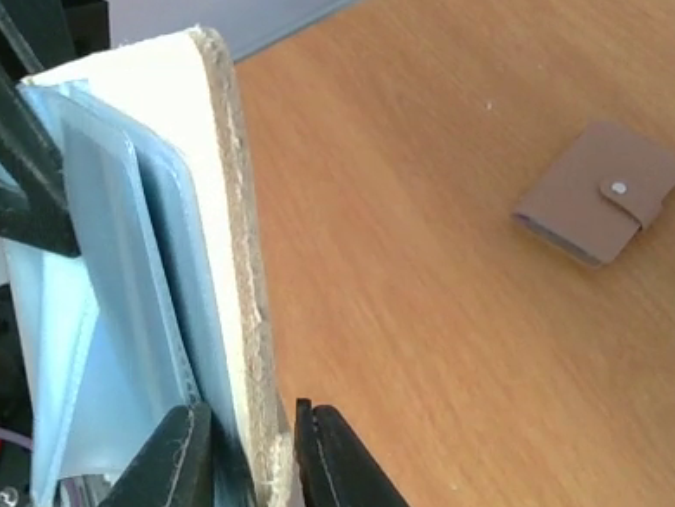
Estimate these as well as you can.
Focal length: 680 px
Has the small mauve-brown snap pouch at 601,192 got more than 72 cm of space between it and the camera? Yes or no?
No

Distance from camera: which is greater, the spot at 447,42 or the spot at 343,429?
The spot at 447,42

which is deeper the spot at 274,77 or the spot at 547,262
The spot at 274,77

Camera distance of the spot at 407,28?
66.4 cm

Distance, the small mauve-brown snap pouch at 601,192 to the spot at 447,42?
22.1 cm

From the camera, how far is the spot at 594,210?
50.6 cm

